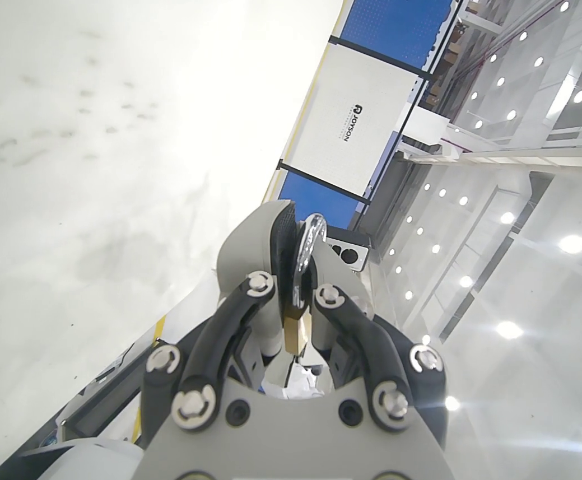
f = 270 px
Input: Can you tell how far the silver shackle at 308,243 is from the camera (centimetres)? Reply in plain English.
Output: The distance between the lens and the silver shackle at 308,243 is 11.7 cm.
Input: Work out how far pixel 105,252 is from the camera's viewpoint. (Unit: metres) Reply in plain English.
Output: The distance from the camera to pixel 105,252 is 0.230 m.
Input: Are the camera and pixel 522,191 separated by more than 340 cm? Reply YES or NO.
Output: YES
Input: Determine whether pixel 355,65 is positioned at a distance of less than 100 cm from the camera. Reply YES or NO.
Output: NO
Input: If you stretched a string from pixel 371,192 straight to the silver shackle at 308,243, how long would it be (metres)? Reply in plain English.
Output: distance from pixel 371,192 to the silver shackle at 308,243 is roughly 2.899 m
